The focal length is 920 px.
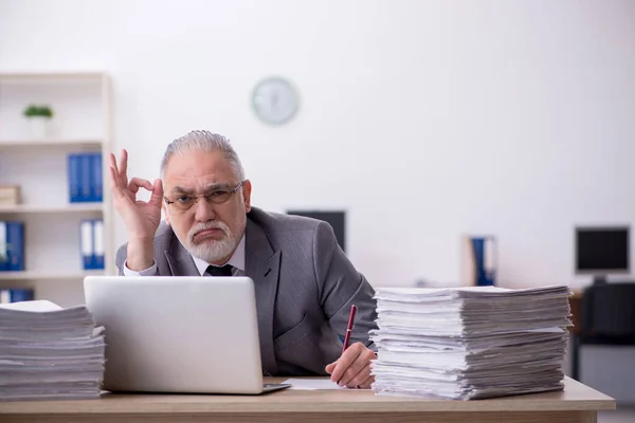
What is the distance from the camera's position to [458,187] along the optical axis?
614 centimetres

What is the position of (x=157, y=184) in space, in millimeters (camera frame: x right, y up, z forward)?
(-406, 68, 2336)

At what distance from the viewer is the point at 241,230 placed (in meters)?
2.53

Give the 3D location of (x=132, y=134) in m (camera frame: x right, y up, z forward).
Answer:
(-1.22, 0.51, 6.09)

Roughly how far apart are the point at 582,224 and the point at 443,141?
1.10 m

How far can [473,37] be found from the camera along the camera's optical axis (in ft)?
20.2

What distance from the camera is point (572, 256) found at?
6203 mm

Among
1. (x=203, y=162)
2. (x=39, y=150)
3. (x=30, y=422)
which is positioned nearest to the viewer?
(x=30, y=422)

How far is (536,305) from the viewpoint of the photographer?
70.4 inches

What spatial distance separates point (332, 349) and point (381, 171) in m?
3.64

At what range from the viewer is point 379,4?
616cm

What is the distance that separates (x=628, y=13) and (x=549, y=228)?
5.10 ft

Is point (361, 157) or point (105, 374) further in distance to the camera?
point (361, 157)

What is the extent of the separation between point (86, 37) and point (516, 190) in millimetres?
3046

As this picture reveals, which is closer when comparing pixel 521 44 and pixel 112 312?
pixel 112 312

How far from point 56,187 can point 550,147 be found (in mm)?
3311

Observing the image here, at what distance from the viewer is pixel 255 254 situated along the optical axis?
2541 millimetres

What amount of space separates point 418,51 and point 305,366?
13.1 feet

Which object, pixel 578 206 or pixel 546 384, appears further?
pixel 578 206

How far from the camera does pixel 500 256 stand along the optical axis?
6.20 m

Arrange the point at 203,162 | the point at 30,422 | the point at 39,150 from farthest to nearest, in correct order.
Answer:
the point at 39,150, the point at 203,162, the point at 30,422

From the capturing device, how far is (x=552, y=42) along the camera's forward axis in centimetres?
621

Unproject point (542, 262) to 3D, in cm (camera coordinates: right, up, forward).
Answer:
(151, -34, 618)
